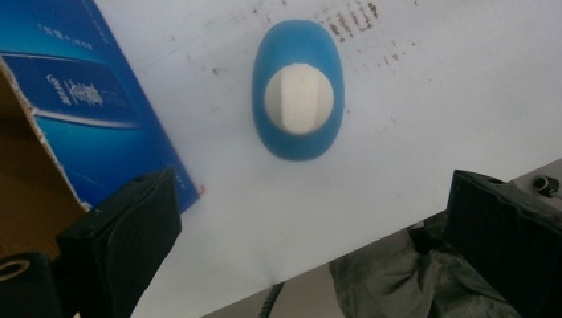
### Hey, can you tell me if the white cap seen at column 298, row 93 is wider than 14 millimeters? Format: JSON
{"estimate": true}

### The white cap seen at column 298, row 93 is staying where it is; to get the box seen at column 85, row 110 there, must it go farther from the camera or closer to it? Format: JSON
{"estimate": "closer"}

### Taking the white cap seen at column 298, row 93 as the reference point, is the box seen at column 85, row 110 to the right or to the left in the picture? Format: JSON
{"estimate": "left"}

